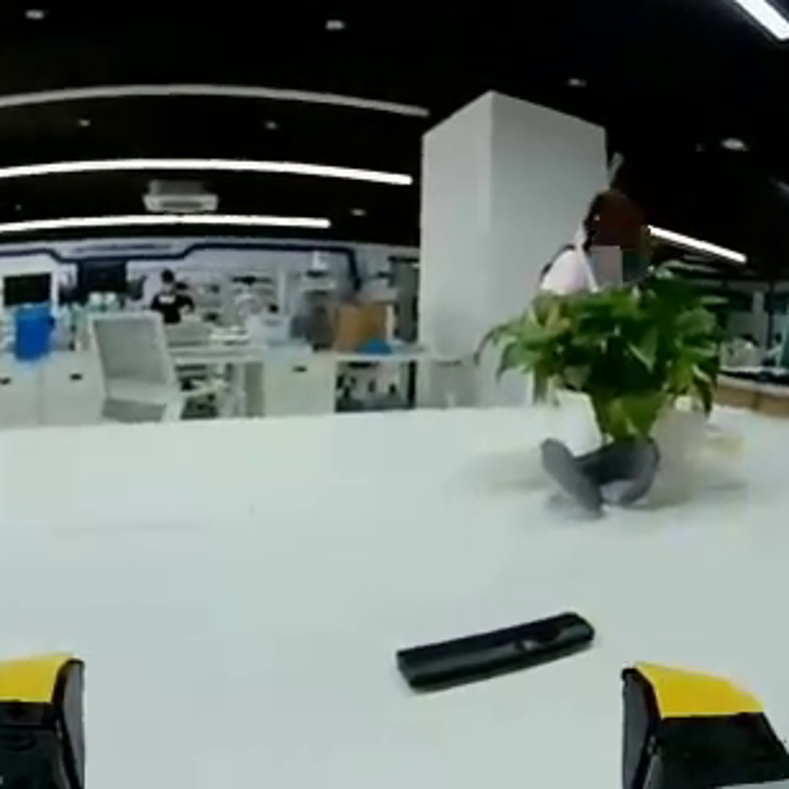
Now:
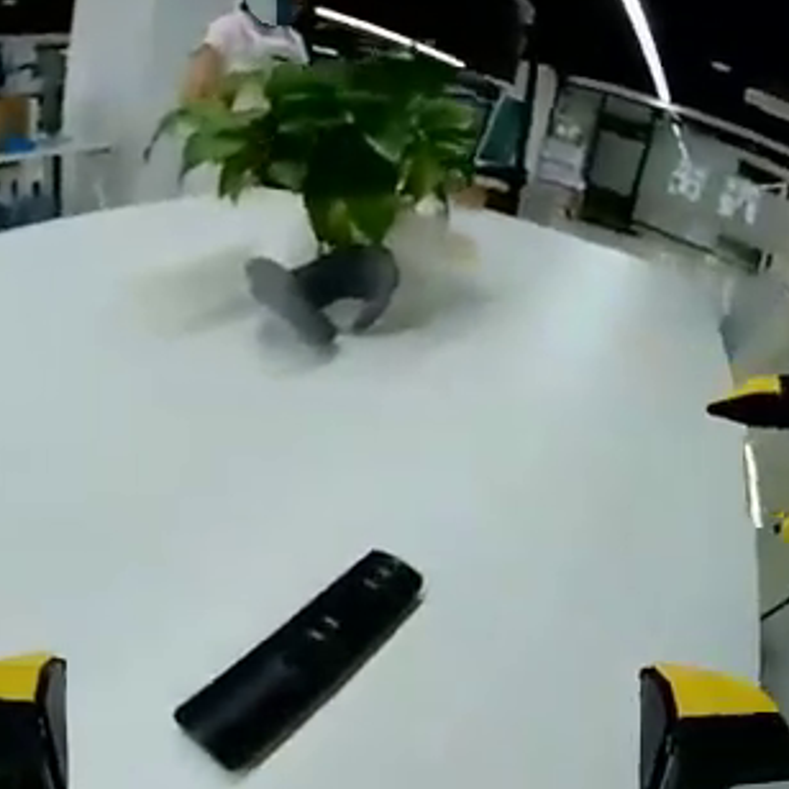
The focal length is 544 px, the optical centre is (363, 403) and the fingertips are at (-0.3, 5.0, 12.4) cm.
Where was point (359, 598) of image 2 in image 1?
[547, 627]
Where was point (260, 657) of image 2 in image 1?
[468, 639]
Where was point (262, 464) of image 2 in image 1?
[517, 566]
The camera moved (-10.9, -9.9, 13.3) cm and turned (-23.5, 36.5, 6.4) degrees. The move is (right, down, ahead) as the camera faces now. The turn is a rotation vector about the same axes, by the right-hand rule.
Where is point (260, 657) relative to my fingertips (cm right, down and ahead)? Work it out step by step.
In image 1: (468, 639)
Lens distortion: significant, but it mostly cancels in the depth
Corrected for the turn = (468, 639) rotated by (23.5, -36.5, -6.4) degrees = (118, 411)
Disparity in y = 411 - 657 = -246 px
Pixels from centre = 411 - 403 = 8 px
Depth = (focal length * move down - pixels from centre * move ahead) / disparity = (544 * (-9.9) - 8 * 13.3) / (-246) = (-5385.6 - 106.4) / (-246) = -5492 / (-246) = 22.3 cm
Right of the camera: about -4.7 cm
Down from the camera: about 11.4 cm
Offset = (right, down, depth) - fingertips = (-4.7, 11.4, 22.3) - (-0.3, 5.0, 12.4) = (-4.4, 6.4, 9.9) cm
Between the fingers? no
